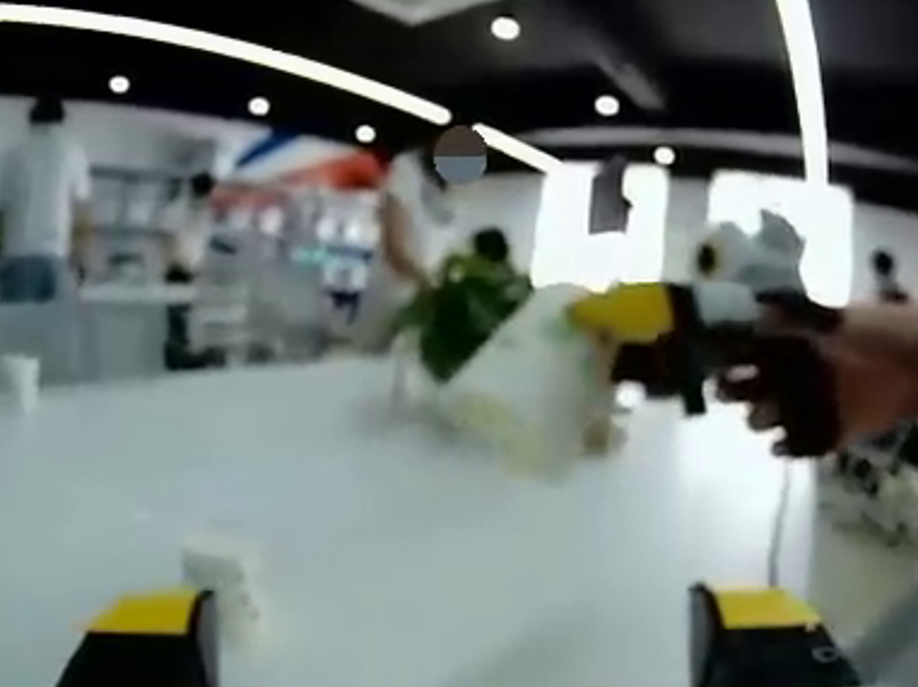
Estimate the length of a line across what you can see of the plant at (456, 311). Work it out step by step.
True size ≈ 20.9 cm
Edge pixels: (420, 349), (502, 264)
Size in pixels = √((502 − 420)² + (349 − 264)²) = 118 px
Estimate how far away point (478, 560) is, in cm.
48.9
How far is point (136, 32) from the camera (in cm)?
237.5
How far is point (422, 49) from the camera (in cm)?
359.2
